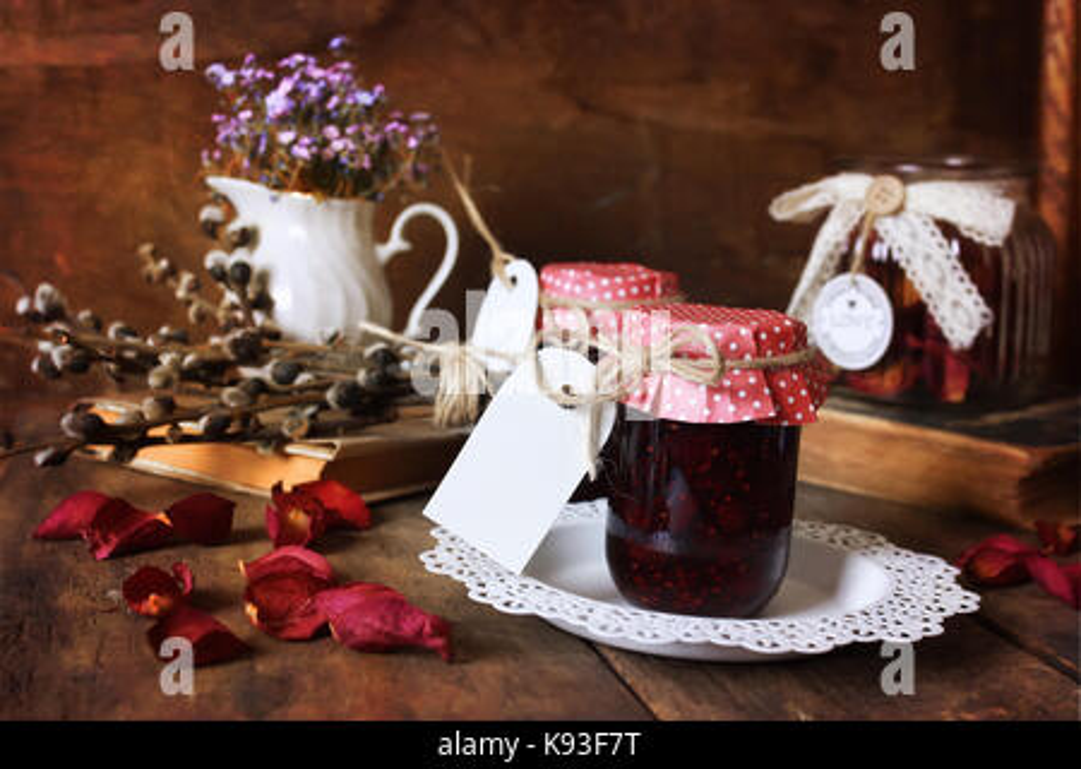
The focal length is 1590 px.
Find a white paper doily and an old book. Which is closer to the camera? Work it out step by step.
White paper doily: pixel (791, 621), depth ≈ 53.8 cm
Old book: pixel (299, 462), depth ≈ 68.9 cm
Depths: 53.8 < 68.9
Closer to the camera: white paper doily
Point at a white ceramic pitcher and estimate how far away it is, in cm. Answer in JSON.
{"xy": [330, 258], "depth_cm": 78.2}
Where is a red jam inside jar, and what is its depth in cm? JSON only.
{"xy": [707, 455], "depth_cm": 54.9}
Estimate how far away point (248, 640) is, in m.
0.550
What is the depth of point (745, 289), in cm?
98.9
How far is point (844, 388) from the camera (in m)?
0.807
